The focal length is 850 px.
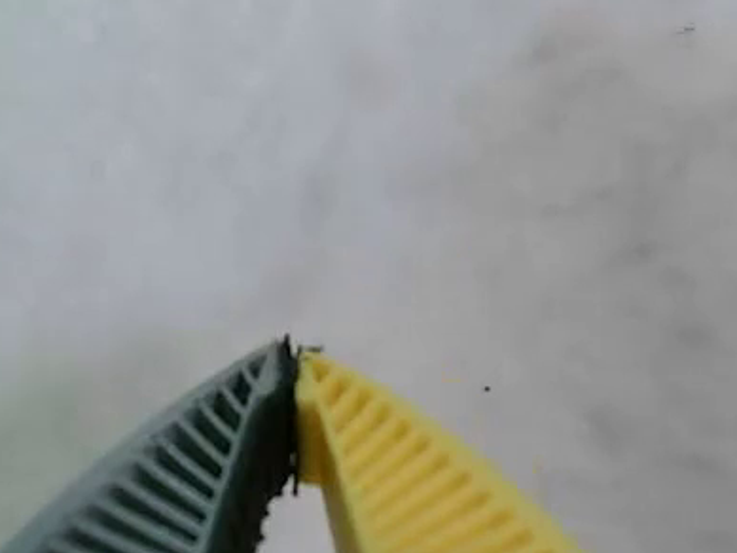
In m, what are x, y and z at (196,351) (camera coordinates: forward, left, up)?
(0.167, 0.034, -0.015)

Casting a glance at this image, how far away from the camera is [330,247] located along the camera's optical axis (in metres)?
0.17

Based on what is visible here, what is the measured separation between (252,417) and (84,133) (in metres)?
0.10

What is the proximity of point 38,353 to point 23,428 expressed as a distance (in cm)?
1.5

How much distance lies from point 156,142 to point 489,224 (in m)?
0.07

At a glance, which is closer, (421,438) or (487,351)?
(421,438)

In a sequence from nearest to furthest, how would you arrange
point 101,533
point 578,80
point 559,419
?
point 101,533, point 559,419, point 578,80

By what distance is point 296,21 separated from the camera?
18.9 cm

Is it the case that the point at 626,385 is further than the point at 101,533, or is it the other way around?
the point at 626,385

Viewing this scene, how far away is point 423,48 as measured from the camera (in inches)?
7.32

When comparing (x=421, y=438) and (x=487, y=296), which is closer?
(x=421, y=438)

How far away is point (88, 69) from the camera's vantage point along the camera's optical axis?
0.611 feet

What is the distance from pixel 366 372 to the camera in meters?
0.17

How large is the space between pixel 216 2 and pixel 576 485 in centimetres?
12.7

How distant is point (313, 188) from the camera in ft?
0.58

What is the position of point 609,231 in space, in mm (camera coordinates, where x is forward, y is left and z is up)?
(172, -48, 9)

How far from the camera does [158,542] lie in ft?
0.30

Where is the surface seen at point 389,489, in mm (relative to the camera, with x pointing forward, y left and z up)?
(102, -2, -25)

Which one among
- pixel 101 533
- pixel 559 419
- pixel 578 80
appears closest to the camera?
pixel 101 533

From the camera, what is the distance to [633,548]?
155 millimetres

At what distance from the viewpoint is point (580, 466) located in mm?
159

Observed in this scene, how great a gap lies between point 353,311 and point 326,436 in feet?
0.19

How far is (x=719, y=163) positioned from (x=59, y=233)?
0.446 ft
